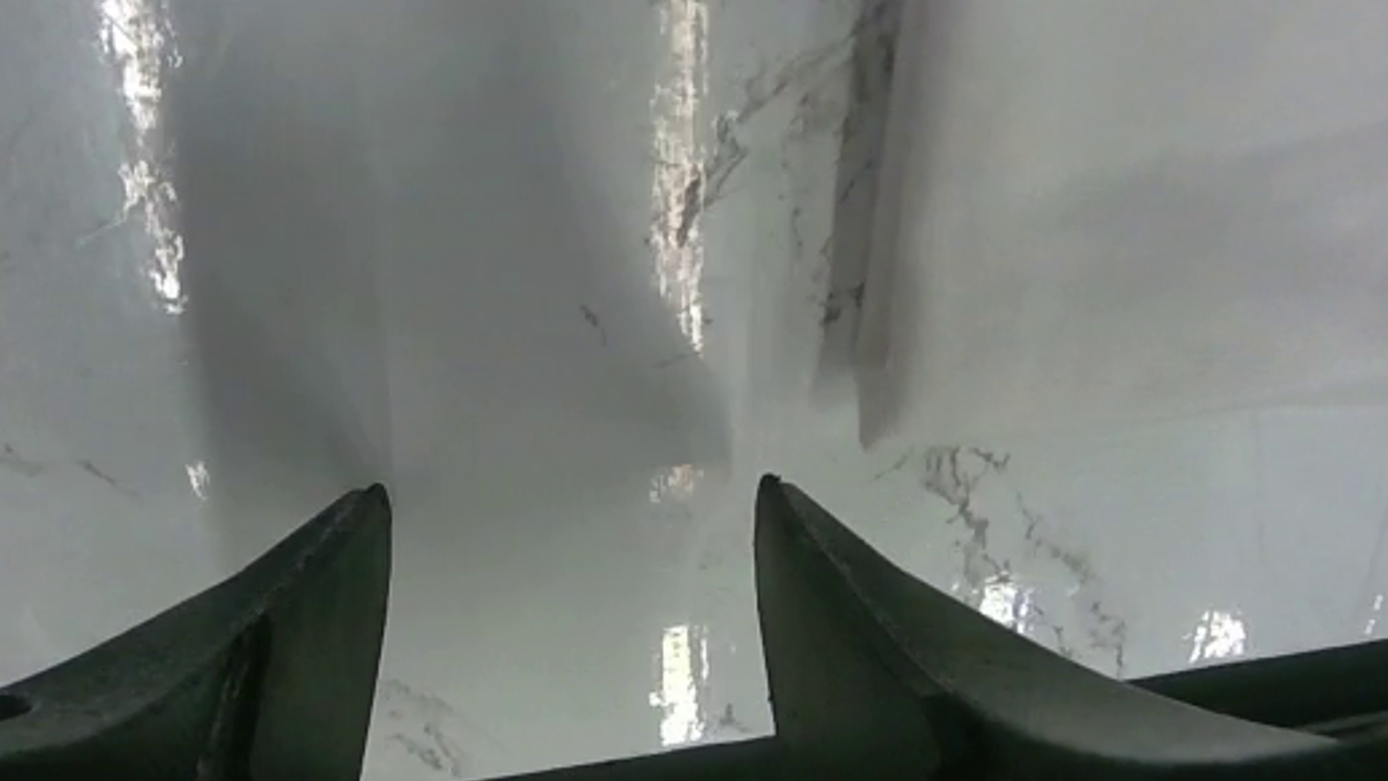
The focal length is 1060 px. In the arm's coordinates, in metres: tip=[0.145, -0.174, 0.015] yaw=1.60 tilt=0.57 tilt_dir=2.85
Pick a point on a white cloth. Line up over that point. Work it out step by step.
White cloth: pixel (1150, 183)
Going straight down, the gripper lands at: (556, 488)
Offset right in the picture: about 0.090 m
Offset up in the picture: about 0.042 m
Picture right, in the arm's axes = (cos(yaw), sin(yaw)) = (cos(1.60), sin(1.60)) = (-0.029, 1.000)
Picture up, in the arm's axes = (-sin(yaw), cos(yaw)) = (-1.000, -0.029)
Move = offset right * picture right + offset up * picture up = 0.090 * (-0.029, 1.000) + 0.042 * (-1.000, -0.029) = (-0.045, 0.089) m
Goal = tip + move = (0.145, -0.174) + (-0.045, 0.089) = (0.100, -0.085) m
Length of the move = sqrt((-0.045)^2 + 0.089^2) = 0.100 m
Lined up before the move (within 0.02 m)? 0.100 >= 0.02, so no
